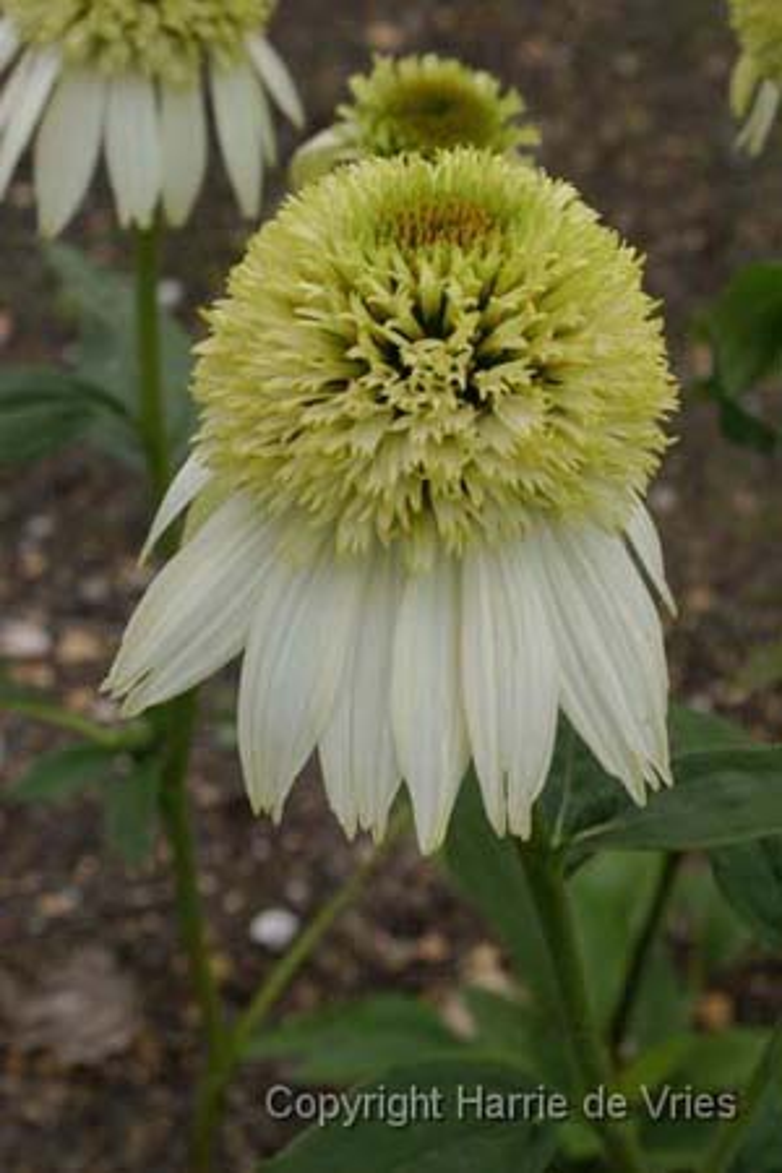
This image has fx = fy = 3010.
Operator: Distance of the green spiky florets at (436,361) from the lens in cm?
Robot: 32.3 cm
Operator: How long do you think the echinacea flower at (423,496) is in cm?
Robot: 7.4 cm
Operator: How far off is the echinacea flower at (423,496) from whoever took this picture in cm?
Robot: 32.5 cm
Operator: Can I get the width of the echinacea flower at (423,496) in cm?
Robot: 5.1 cm
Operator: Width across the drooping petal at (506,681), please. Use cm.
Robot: 1.0 cm
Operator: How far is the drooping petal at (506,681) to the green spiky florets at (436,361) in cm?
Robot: 3.6 cm
